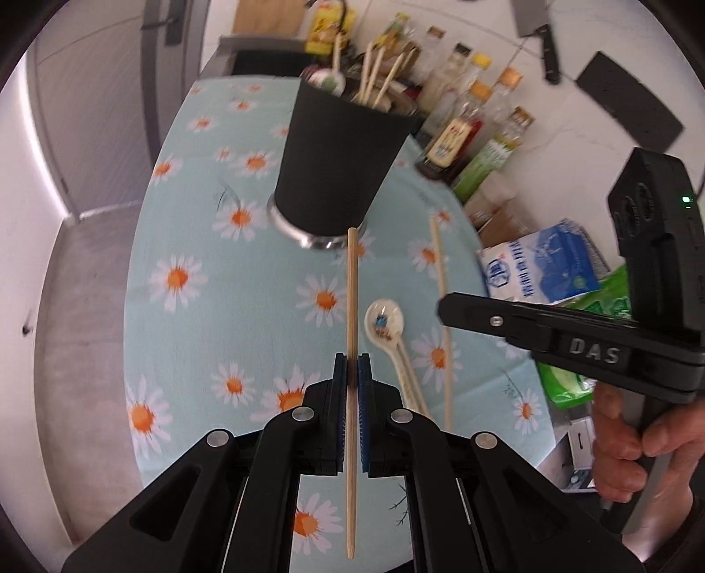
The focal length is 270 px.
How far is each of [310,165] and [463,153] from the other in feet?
1.078

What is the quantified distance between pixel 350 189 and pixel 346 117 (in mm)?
74

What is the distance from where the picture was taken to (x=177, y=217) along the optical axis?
249mm

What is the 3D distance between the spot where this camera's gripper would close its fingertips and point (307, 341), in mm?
116

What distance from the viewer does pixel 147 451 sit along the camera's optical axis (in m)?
0.145

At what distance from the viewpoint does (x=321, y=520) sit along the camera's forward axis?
0.543 ft

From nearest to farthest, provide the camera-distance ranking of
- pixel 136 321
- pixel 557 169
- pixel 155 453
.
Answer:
pixel 155 453
pixel 136 321
pixel 557 169

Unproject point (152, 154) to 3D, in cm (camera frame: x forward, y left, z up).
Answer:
(92.2, 98.7, 68.7)

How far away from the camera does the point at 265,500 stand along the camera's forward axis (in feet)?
0.150

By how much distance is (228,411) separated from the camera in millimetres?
188

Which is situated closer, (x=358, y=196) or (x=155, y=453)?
(x=155, y=453)

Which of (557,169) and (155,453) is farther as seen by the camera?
(557,169)

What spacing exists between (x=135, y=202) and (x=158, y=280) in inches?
58.40

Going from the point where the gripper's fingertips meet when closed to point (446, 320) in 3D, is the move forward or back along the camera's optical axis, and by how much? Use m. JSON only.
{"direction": "forward", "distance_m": 0.022}

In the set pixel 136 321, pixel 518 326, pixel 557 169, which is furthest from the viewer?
pixel 557 169

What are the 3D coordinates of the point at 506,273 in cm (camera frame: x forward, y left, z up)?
(33.1, -20.9, 2.9)

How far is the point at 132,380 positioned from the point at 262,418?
12.2 centimetres

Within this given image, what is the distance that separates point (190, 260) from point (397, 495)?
0.296m

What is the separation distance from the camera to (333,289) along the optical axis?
273 mm

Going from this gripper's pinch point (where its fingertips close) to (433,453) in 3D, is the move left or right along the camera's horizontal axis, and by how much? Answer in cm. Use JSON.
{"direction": "right", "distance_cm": 2.1}

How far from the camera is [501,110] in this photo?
1.030 feet

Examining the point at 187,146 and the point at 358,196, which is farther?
the point at 187,146

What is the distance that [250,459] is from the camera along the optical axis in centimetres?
6.5

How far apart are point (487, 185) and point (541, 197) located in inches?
3.80

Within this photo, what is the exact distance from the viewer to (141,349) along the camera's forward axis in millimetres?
181

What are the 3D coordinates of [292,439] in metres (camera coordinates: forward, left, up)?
(0.068, 0.017, -0.041)

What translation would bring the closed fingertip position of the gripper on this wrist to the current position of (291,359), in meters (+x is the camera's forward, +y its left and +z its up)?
(0.096, 0.054, -0.021)
